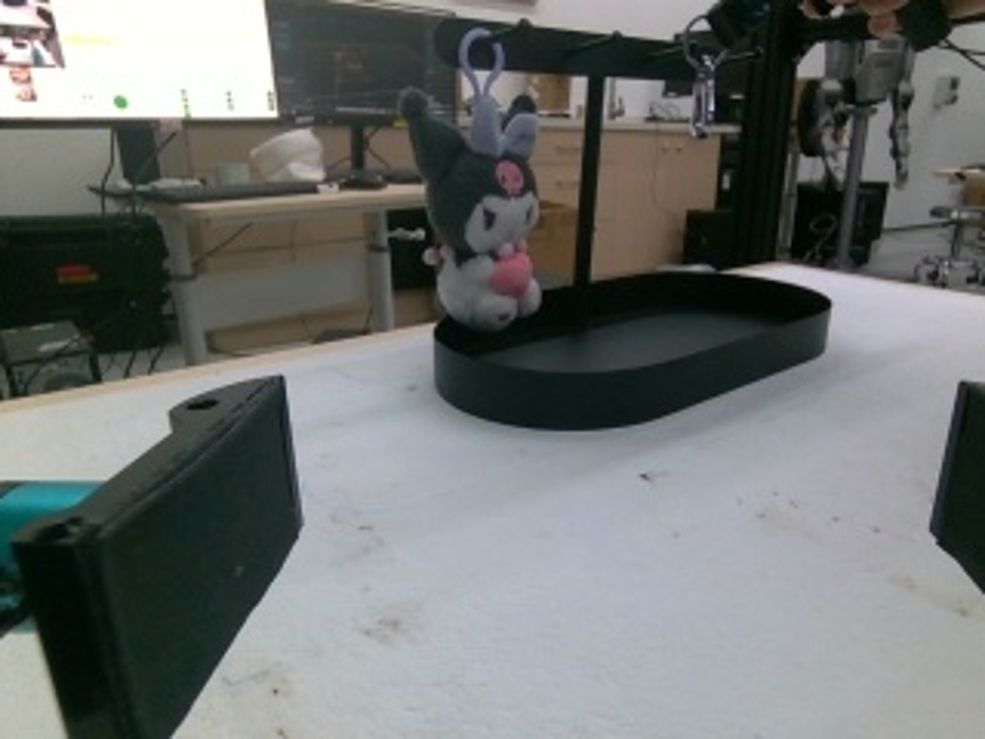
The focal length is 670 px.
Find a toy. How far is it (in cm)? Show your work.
Position in the image: (481, 192)
Edge pixels: (426, 189), (530, 172)
Apparent size = √((530 - 426)² + (189 - 172)²) = 105 px
Actual size ≈ 5.7 cm
Depth = focal length · actual size / apparent size = 670 · 5.7 / 105 = 36.4 cm
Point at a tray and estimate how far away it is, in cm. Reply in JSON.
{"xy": [635, 346], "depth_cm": 45.7}
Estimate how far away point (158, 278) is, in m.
2.395
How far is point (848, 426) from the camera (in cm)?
33.6
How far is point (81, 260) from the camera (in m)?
2.268
